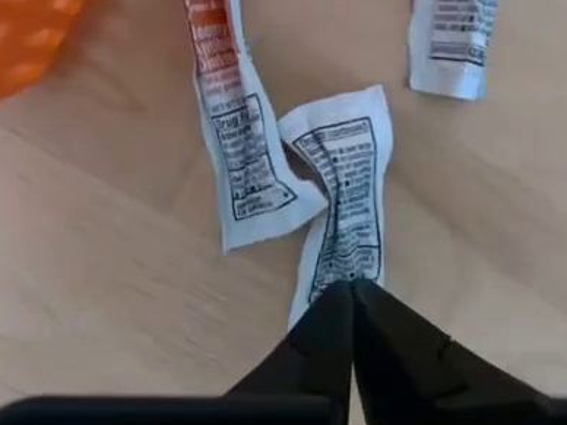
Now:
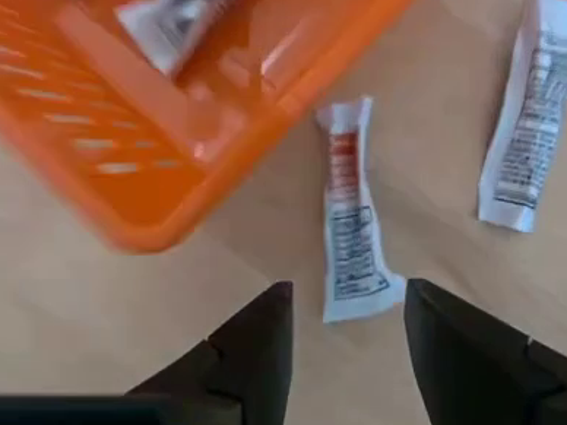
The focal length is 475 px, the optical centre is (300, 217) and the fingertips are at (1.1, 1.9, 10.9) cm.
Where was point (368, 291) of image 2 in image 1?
[273, 206]
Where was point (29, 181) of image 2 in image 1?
out of view
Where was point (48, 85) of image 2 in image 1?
out of view
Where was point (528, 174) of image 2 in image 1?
[470, 15]
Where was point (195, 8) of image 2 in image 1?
out of view
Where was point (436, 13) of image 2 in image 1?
out of view
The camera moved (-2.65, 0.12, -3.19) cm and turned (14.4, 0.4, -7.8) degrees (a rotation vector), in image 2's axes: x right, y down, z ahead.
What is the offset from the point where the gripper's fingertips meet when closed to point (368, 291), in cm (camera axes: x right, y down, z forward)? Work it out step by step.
Match in image 1: (273, 206)
Lens distortion: small
Without the rotation = (273, 206) rotated by (-14.4, -0.4, 7.8) degrees = (262, 323)
Disparity in x = 262 − 368 = -106 px
Pixels from centre = 262 − 300 = -38 px
Depth = (focal length × move right − pixels from centre × move ahead) ÷ disparity = (475 × (-2.65) − (-38) × (-3.19)) ÷ (-106) = (-1258.75 − 121.22) ÷ (-106) = -1379.97 ÷ (-106) = 13.0 cm
Right of the camera = (x − centre x) × depth ÷ focal length = (368 − 300) × 13.0 ÷ 475 = 1.9 cm
Down from the camera = (y − centre y) × depth ÷ focal length = (291 − 217) × 13.0 ÷ 475 = 2.0 cm
Offset = (right, down, depth) − fingertips = (1.9, 2.0, 13.0) − (1.1, 1.9, 10.9) = (0.8, 0.1, 2.1) cm
Between the fingers? no
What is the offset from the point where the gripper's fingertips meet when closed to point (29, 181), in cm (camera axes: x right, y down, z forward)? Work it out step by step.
Match in image 1: out of view, so can't triangulate
Depth ≈ 13.2 cm
Right of the camera = (x − centre x) × depth ÷ focal length = (29 − 300) × 13.2 ÷ 475 = -7.5 cm
Down from the camera = (y − centre y) × depth ÷ focal length = (181 − 217) × 13.2 ÷ 475 = -1.0 cm
Offset = (right, down, depth) − fingertips = (-7.5, -1.0, 13.2) − (1.1, 1.9, 10.9) = (-8.6, -2.9, 2.3) cm
Between the fingers? no
